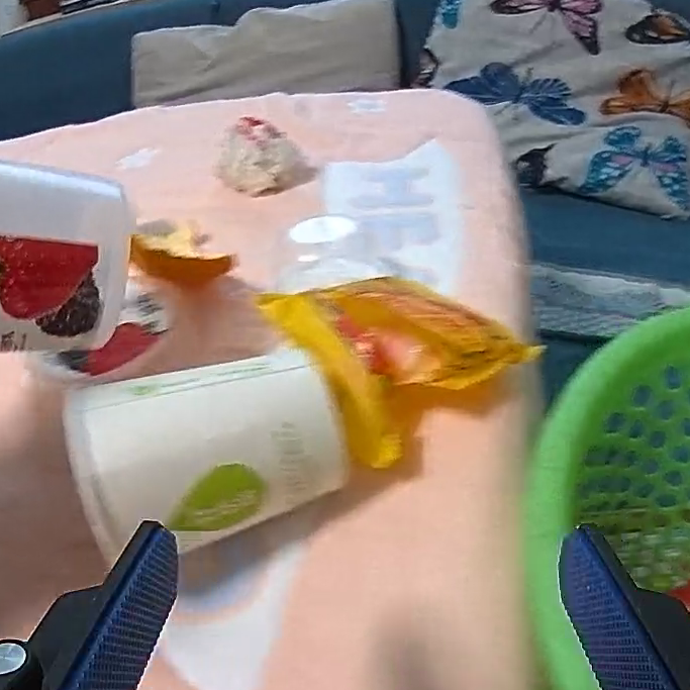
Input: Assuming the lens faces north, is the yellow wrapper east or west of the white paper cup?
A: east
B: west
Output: A
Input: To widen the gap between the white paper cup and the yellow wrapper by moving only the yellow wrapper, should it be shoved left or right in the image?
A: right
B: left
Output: A
